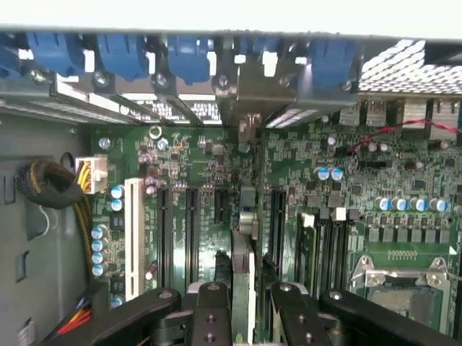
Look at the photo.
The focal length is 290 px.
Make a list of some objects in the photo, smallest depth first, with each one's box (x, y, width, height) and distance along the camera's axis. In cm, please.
blue plastic latch: [310, 39, 46, 50], 8.0 cm
blue plastic latch: [97, 34, 52, 47], 8.0 cm
blue plastic latch: [27, 32, 57, 45], 8.1 cm
blue plastic latch: [167, 35, 43, 50], 8.2 cm
black cable bundle: [17, 160, 67, 49], 14.8 cm
white power connector: [75, 156, 33, 39], 18.9 cm
green circuit board: [92, 123, 370, 217], 19.3 cm
white expansion slot: [124, 178, 21, 123], 19.6 cm
blue capacitor: [331, 167, 13, 15], 19.8 cm
blue capacitor: [314, 167, 15, 13], 19.9 cm
blue capacitor: [110, 185, 14, 14], 19.9 cm
blue capacitor: [110, 199, 13, 12], 20.0 cm
blue capacitor: [91, 224, 17, 15], 20.1 cm
blue capacitor: [92, 264, 13, 13], 20.2 cm
black memory slot: [214, 188, 15, 35], 20.3 cm
black memory slot: [157, 188, 16, 100], 20.4 cm
black memory slot: [270, 189, 17, 90], 20.4 cm
black memory slot: [185, 187, 15, 103], 20.4 cm
blue capacitor: [110, 297, 13, 12], 20.8 cm

